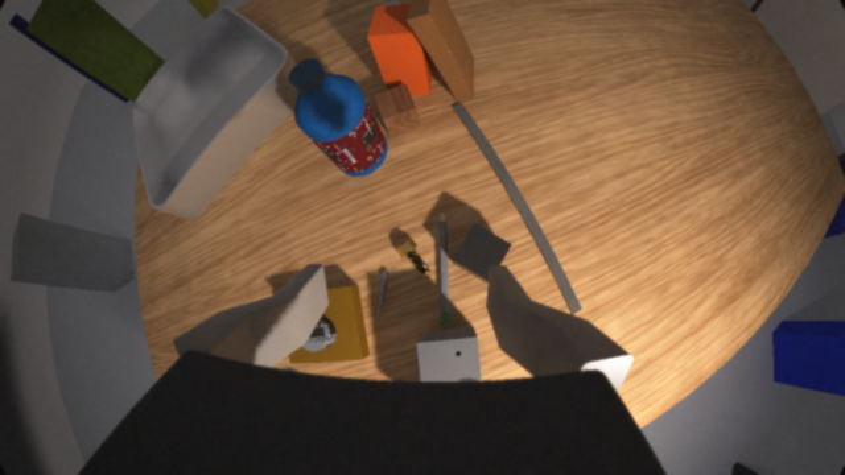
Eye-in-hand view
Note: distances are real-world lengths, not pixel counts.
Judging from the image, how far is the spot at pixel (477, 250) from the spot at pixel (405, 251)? around 7.6 centimeters
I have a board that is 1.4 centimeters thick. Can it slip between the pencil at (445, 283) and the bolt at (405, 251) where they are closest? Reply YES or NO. NO
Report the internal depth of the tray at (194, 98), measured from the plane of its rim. around 6.8 centimeters
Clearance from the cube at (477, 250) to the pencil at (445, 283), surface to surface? around 0.5 centimeters
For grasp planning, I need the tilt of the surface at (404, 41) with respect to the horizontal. around 90°
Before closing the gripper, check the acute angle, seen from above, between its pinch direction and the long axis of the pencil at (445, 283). around 88°
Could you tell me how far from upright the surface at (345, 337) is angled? around 90°
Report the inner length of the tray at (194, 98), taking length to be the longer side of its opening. around 37.0 centimeters
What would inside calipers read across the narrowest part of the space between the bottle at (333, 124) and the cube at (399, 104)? around 0.7 centimeters
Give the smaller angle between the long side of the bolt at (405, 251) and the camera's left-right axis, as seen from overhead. around 52°
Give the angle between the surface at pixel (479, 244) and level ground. around 0°
